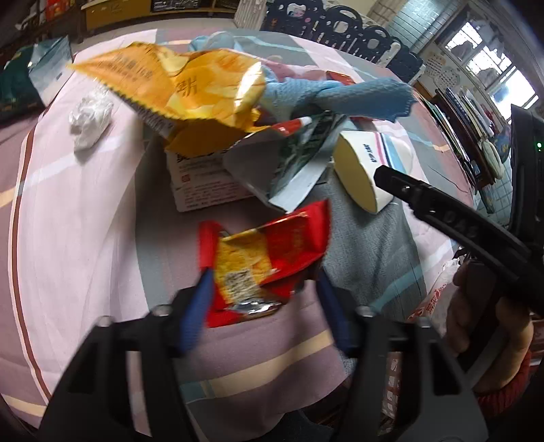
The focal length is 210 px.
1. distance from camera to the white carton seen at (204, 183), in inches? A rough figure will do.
It's roughly 5 in from the lens.
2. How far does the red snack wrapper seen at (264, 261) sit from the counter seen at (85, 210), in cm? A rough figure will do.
14 cm or so.
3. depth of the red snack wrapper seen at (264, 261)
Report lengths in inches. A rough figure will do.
Roughly 5 in from the viewpoint.
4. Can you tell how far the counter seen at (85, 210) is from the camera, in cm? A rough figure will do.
11 cm or so.
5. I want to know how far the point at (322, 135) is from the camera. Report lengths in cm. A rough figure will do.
I'd say 14 cm.
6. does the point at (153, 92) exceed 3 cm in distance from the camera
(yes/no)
yes
